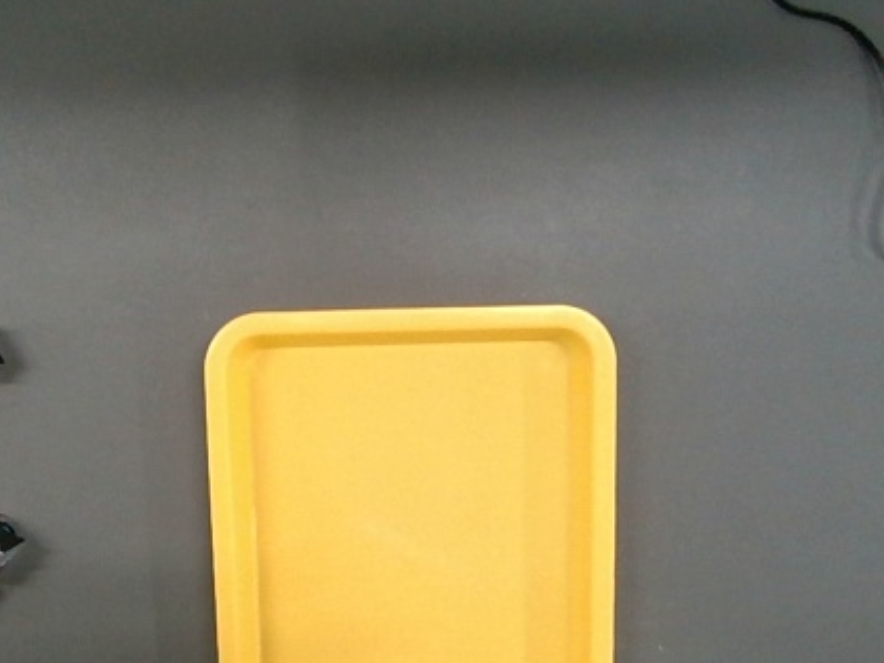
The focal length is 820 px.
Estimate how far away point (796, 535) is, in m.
0.559
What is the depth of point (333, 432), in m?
0.564
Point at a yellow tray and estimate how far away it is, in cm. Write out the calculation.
Position in the image: (411, 546)
Edges: (213, 552), (615, 552)
Apparent size = 615 - 213 = 402 px
Real size: about 27.0 cm
Distance = focal length * real size / apparent size = 820 * 27.0 / 402 = 55.1 cm
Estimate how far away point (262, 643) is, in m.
0.583
